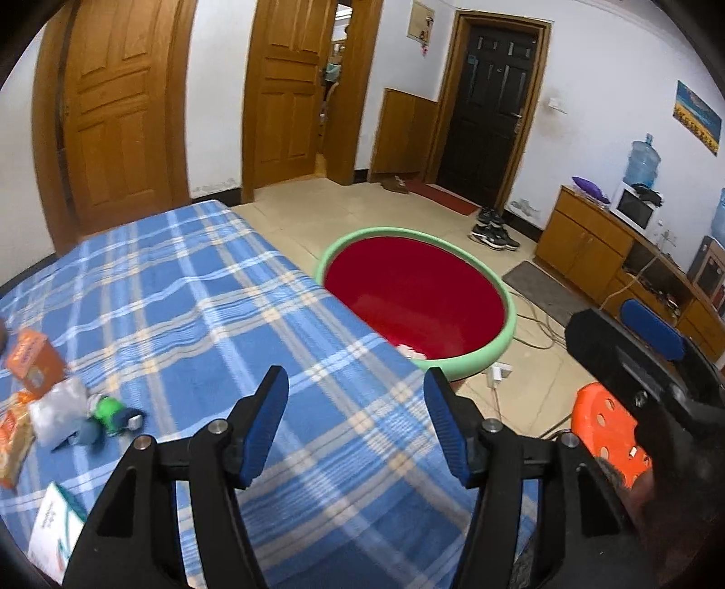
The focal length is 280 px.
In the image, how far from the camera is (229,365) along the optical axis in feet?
0.593

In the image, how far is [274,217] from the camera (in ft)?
5.215

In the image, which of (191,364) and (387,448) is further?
(191,364)

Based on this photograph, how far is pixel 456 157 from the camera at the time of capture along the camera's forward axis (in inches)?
96.54

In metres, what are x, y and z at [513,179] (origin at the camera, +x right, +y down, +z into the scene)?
(1.338, -1.043, 1.980)

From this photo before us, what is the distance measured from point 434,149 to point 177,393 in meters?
2.939

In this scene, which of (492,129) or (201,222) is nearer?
(201,222)

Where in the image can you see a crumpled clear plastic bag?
(57, 410)

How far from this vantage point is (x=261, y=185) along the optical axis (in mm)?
1954

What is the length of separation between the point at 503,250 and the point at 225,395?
192.4cm

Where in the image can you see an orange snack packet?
(14, 444)

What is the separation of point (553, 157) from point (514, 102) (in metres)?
0.662

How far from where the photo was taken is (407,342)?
512mm

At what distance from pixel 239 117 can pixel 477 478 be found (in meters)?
1.834

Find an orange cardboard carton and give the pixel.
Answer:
(34, 365)

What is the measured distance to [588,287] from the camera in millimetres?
1321

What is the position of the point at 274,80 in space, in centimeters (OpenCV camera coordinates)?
(-59.8, -156.0, 145.9)

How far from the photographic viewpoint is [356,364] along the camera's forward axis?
201mm

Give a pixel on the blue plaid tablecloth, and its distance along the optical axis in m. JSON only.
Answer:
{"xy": [218, 295], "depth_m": 0.230}

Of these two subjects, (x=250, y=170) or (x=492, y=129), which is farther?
(x=492, y=129)

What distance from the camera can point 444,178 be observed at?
266.0cm
